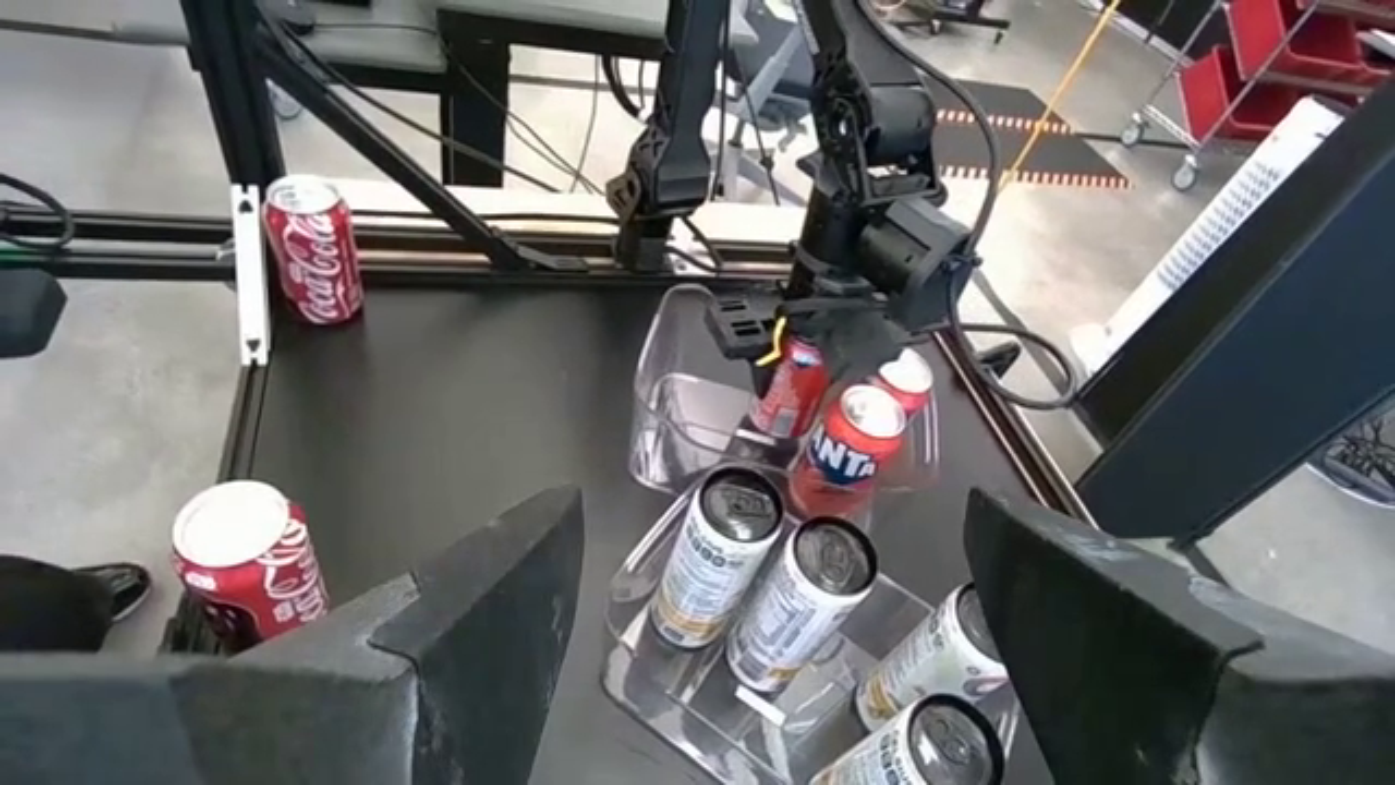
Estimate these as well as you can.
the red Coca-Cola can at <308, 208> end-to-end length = 5.1 in
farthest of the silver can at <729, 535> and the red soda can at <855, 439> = the red soda can
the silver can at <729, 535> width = 2.1 in
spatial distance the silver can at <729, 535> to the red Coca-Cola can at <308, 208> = 17.4 in
